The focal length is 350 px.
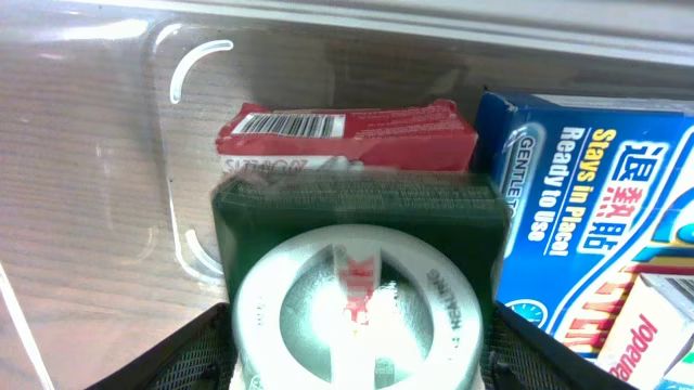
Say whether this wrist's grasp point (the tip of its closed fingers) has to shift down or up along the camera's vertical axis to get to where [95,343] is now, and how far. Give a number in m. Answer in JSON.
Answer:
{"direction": "down", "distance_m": 0.045}

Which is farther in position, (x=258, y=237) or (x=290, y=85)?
(x=290, y=85)

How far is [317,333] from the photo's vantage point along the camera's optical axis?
0.078m

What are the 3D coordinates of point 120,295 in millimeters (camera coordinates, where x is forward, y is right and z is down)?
(169, -111, 48)

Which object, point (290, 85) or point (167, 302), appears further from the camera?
point (167, 302)

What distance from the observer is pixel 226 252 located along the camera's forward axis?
0.247 ft

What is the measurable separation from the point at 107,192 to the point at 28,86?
0.149 feet

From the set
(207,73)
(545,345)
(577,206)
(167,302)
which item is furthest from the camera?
(167,302)

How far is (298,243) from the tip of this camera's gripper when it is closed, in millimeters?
35

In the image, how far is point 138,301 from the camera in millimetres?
171

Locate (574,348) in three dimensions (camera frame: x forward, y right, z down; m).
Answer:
(0.130, 0.084, 0.057)

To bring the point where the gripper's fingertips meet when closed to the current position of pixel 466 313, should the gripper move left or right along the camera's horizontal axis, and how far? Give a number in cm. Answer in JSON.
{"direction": "right", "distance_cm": 2.6}

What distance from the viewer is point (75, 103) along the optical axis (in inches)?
5.05

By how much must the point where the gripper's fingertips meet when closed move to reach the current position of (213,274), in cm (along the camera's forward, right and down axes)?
(6.6, -6.2, 0.3)

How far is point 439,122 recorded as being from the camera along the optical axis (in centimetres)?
9.8

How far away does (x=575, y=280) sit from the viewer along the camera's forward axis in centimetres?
11.3

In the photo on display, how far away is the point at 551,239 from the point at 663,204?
3.1 cm

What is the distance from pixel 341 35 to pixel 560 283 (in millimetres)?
108

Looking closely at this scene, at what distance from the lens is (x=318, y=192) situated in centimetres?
7.6

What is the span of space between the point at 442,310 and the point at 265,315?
0.127 ft

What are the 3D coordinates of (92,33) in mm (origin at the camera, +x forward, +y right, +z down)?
(117, -87, -55)

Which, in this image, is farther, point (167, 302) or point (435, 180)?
point (167, 302)

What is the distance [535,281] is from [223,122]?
12.0 cm

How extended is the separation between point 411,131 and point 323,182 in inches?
1.13

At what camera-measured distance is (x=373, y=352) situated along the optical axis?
0.258ft

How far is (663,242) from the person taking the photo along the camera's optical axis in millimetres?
105

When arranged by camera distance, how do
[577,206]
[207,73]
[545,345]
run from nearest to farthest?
[545,345] < [577,206] < [207,73]
